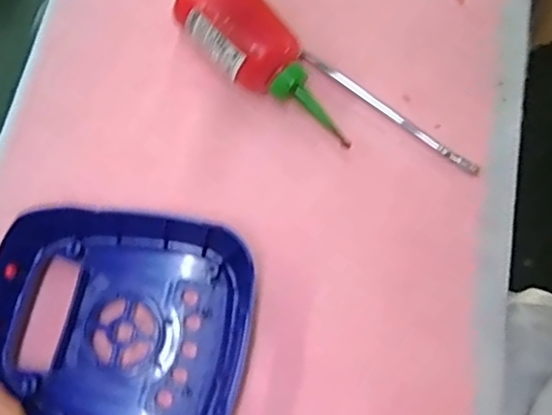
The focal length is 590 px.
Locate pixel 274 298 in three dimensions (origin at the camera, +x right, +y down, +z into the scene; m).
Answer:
(-0.003, 0.073, 0.478)

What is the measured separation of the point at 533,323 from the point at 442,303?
154 mm

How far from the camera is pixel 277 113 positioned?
476 mm

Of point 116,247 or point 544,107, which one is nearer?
point 116,247

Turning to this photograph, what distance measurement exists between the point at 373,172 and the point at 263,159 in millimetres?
87

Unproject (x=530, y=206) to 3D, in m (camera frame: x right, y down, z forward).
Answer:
(0.468, -0.003, 1.176)

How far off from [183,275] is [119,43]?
0.199 m

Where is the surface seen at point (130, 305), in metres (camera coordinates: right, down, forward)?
(-0.104, 0.069, 0.411)

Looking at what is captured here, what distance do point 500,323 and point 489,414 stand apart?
0.065 metres

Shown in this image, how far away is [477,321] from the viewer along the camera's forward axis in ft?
1.508

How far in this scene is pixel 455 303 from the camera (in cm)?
46.4

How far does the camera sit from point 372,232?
478 mm

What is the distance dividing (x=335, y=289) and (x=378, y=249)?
0.151 ft

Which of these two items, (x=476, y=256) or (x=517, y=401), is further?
(x=517, y=401)

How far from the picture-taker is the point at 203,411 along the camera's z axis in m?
0.396

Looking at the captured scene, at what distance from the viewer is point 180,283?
422mm

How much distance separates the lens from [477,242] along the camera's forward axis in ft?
1.523

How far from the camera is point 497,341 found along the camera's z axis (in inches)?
17.92

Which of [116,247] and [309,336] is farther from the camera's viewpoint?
[309,336]

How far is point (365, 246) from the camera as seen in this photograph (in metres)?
0.478

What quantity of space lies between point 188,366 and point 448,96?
29.2 cm

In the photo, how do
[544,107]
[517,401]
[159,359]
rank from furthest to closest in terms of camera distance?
1. [544,107]
2. [517,401]
3. [159,359]

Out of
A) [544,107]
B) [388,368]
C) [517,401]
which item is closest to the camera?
[388,368]
